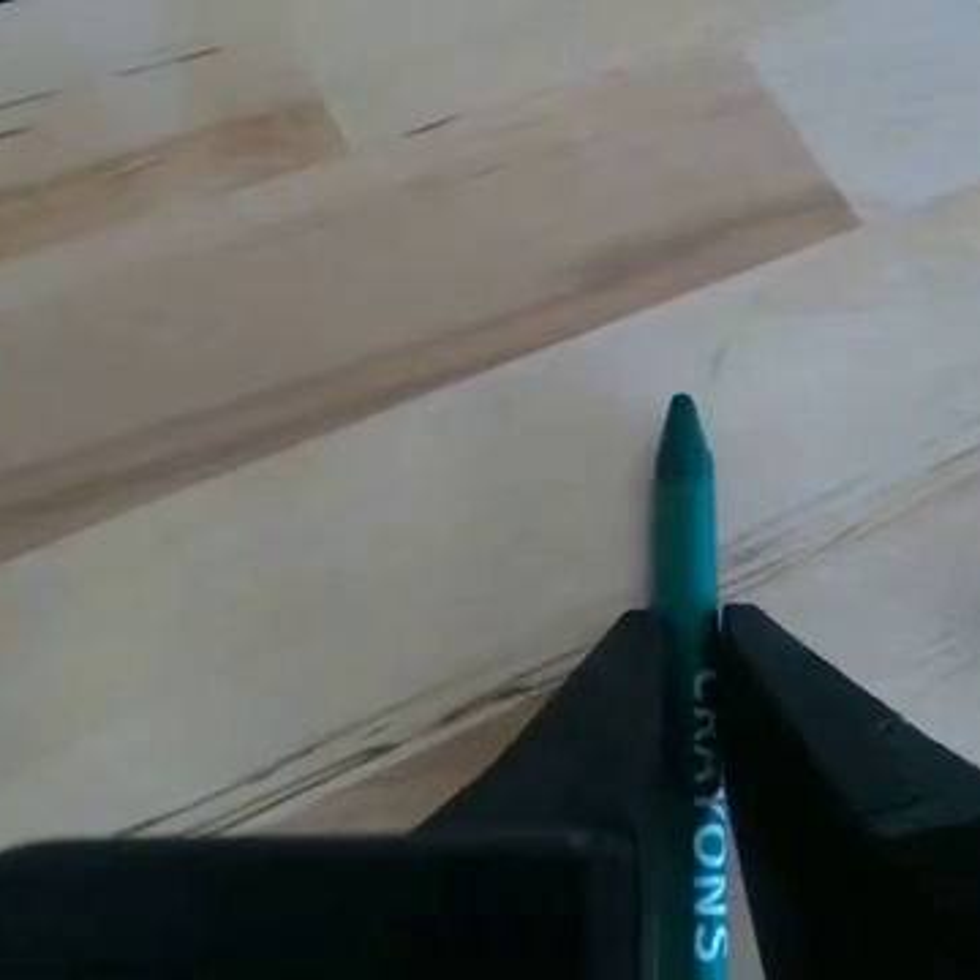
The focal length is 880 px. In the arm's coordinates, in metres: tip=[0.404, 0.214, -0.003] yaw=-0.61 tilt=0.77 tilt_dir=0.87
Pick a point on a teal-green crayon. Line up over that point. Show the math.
Teal-green crayon: at (684, 518)
Where the gripper would land: (678, 650)
Error right in the image ~ 0.001 m
Error up in the image ~ 0.016 m
Image right, in the arm's axes = (cos(yaw), sin(yaw)) = (cos(-0.61), sin(-0.61)) = (0.820, -0.573)
Image up, in the arm's axes = (-sin(yaw), cos(yaw)) = (0.573, 0.820)
Move = error right * image right + error up * image up = 0.001 * (0.820, -0.573) + 0.016 * (0.573, 0.820) = (0.010, 0.013) m
Target = tip + move = (0.404, 0.214) + (0.010, 0.013) = (0.414, 0.227) m
Length of the move = sqrt(0.010**2 + 0.013**2) = 0.016 m
Lined up to begin with (within 0.02 m)? 0.016 < 0.02, so yes
